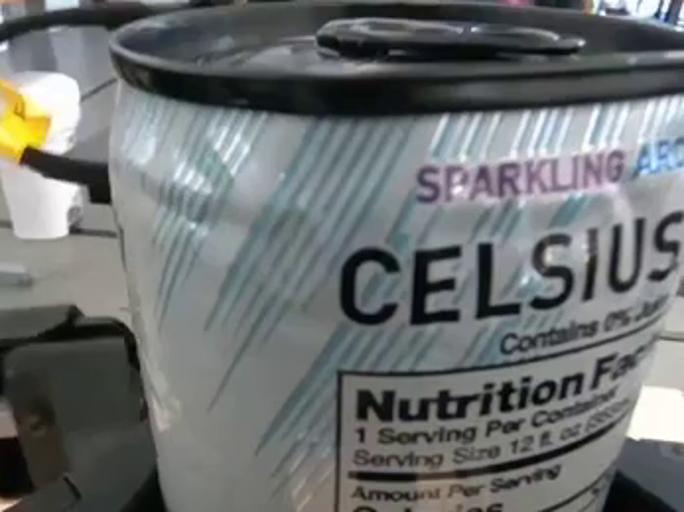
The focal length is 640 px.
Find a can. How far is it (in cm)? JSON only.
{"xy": [412, 170], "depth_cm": 4.4}
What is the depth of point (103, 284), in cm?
236.4
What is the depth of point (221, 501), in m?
0.06
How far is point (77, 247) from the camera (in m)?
2.61
